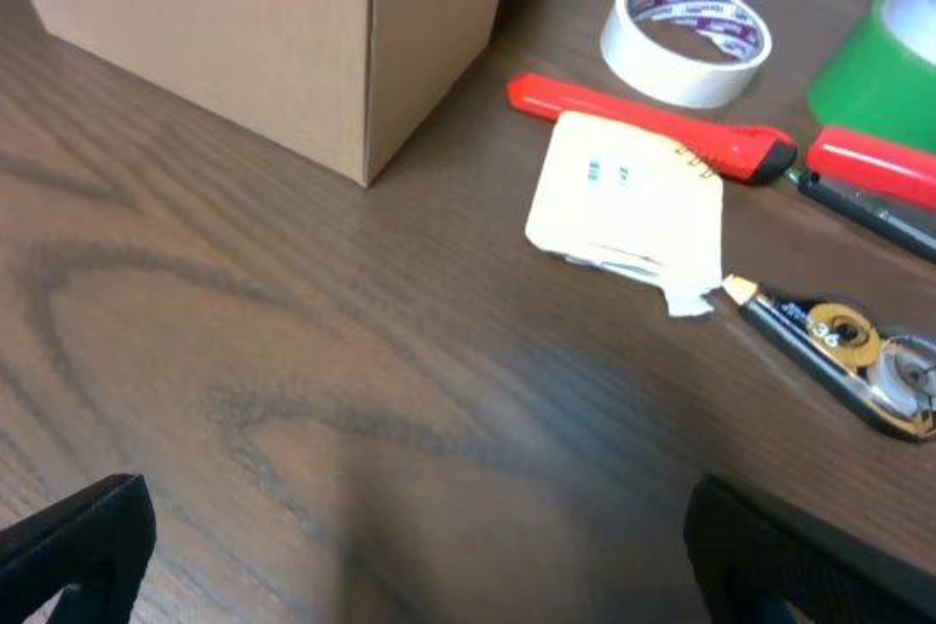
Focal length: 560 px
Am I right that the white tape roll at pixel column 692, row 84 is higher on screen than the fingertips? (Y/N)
Y.

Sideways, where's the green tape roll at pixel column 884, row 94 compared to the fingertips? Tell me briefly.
Around 0.236 m right.

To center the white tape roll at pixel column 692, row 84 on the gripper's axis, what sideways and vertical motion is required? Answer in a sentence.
You'd move 0.146 m right and 0.057 m up.

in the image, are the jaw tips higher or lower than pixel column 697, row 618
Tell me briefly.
In the image, the jaw tips appear higher than pixel column 697, row 618.

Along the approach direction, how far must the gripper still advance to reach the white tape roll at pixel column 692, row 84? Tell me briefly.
Around 0.251 m forward.

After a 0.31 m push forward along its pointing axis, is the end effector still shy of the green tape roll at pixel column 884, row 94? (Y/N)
N.

